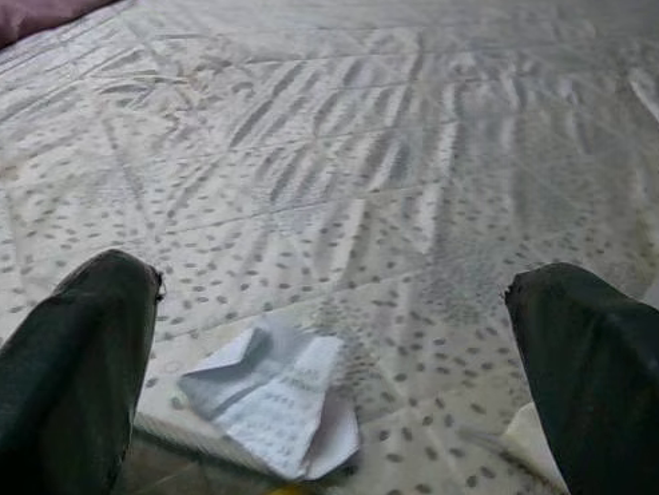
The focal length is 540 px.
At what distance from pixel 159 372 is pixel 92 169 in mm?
238

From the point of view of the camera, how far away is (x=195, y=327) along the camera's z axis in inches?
14.43

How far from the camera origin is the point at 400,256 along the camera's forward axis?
455 millimetres

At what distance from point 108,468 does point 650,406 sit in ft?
0.233

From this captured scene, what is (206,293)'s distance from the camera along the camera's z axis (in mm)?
390

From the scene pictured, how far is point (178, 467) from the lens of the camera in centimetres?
30.4

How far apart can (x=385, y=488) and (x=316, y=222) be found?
0.233 metres

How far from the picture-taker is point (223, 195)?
1.578ft

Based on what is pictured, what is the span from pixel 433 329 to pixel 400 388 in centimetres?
6.1

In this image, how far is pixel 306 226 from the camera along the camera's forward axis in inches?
18.32

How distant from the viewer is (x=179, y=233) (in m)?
0.435

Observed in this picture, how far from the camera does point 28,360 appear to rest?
0.060 metres

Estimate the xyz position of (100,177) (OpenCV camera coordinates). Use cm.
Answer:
(-20.5, -6.3, 47.6)

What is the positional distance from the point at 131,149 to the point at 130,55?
222 mm

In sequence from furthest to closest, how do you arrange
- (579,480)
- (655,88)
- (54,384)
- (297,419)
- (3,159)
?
1. (655,88)
2. (3,159)
3. (297,419)
4. (579,480)
5. (54,384)

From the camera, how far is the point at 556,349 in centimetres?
8.7

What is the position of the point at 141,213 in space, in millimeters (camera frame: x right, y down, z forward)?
(-158, -28, 447)

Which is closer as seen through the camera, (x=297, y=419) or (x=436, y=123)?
(x=297, y=419)

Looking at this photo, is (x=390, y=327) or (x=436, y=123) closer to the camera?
(x=390, y=327)

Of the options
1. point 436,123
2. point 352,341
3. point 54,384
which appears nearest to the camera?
point 54,384

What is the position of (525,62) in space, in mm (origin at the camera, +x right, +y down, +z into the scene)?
(295, -279, 843)

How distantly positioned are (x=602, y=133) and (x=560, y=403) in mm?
704

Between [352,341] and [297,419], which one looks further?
[352,341]
